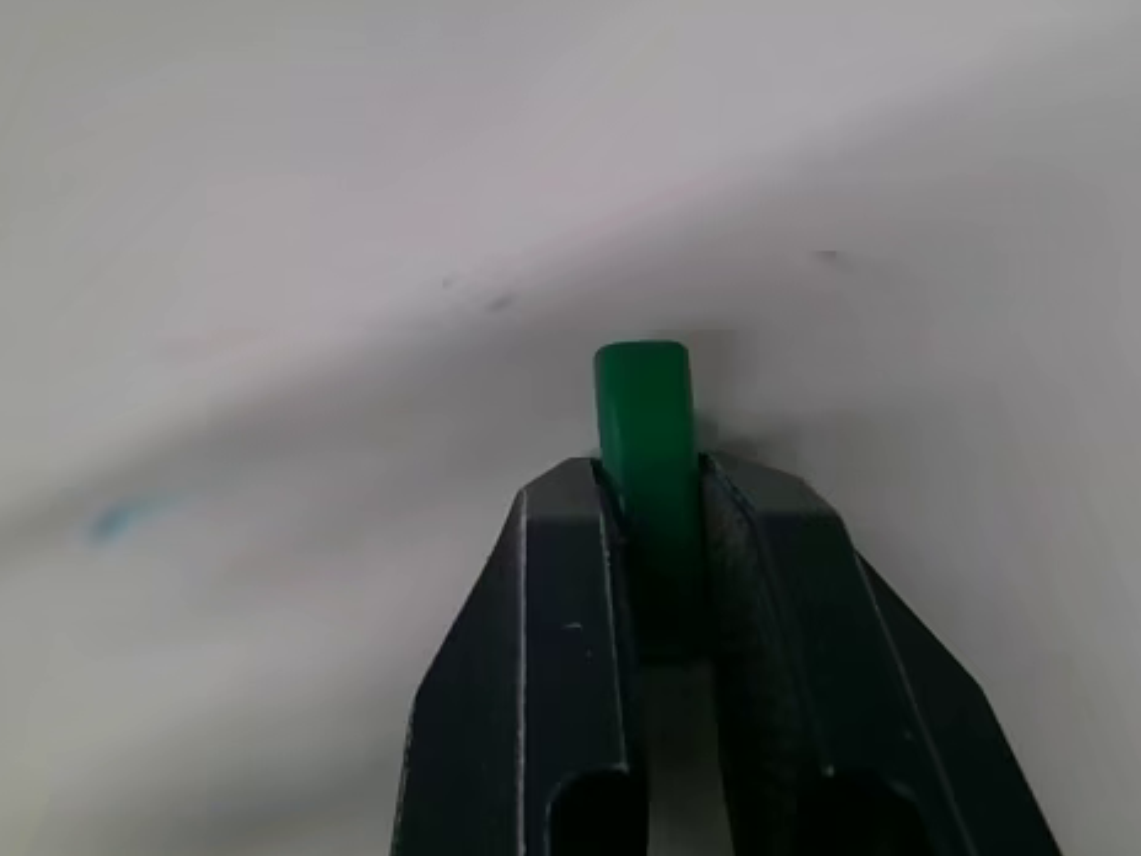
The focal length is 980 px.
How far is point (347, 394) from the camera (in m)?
0.11
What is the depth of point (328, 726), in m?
0.09
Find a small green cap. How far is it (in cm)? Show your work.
Location: (643, 431)
Endpoints: (640, 343), (668, 652)
Span in pixels = √((668 - 640)² + (652 - 343)²) = 310 px
True span ≈ 3.1 cm
Depth = focal length · true span / span in pixels = 980 · 3.1 / 310 = 9.8 cm
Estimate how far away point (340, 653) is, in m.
0.10
